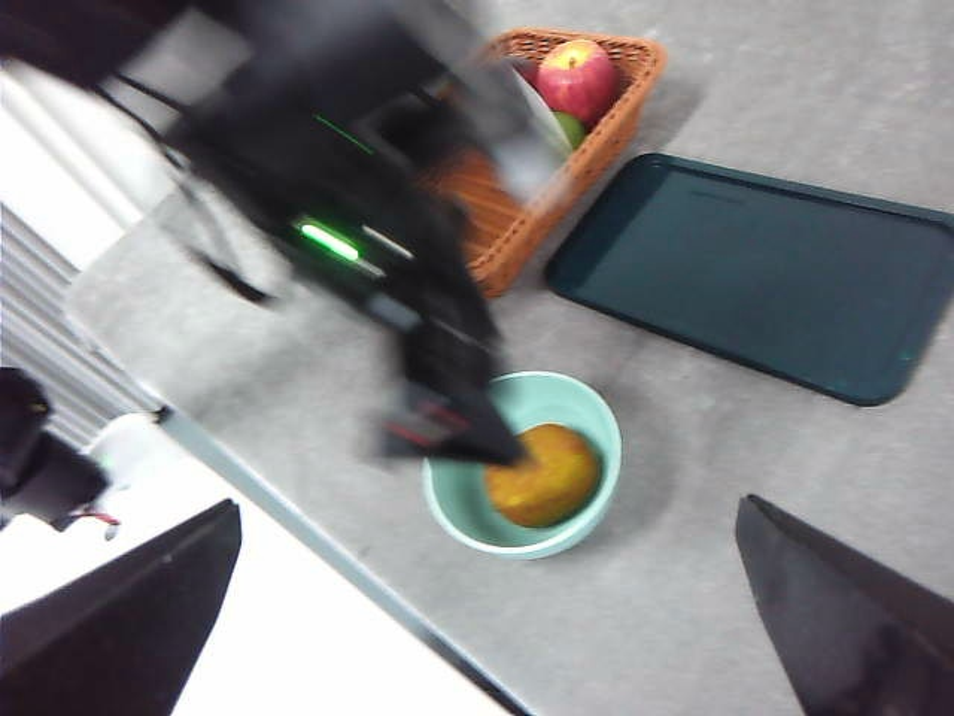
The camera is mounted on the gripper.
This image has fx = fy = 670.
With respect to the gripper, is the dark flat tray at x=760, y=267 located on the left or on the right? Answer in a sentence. The lateral correction needed for the dark flat tray at x=760, y=267 is to the right.
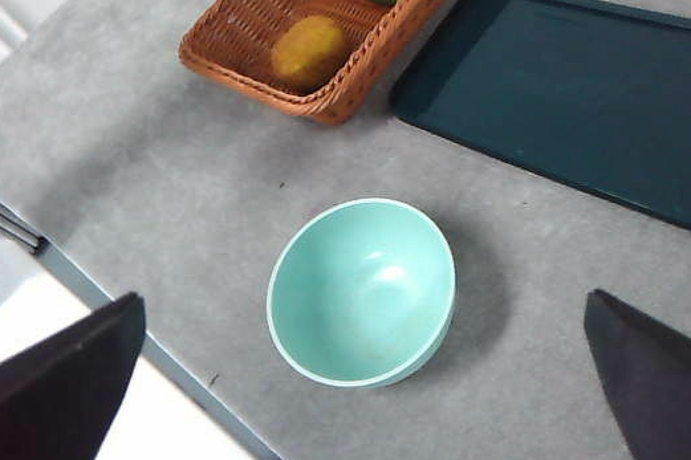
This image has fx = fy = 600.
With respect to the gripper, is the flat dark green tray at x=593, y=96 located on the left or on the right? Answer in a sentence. The lateral correction needed for the flat dark green tray at x=593, y=96 is to the right.
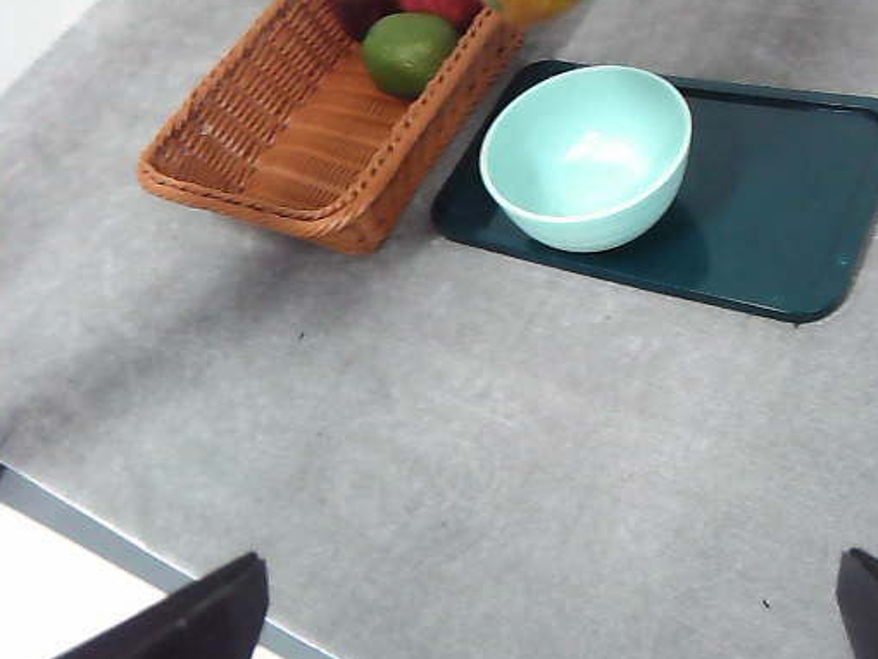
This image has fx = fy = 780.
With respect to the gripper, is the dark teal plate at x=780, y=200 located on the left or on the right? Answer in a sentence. The lateral correction needed for the dark teal plate is to the right.
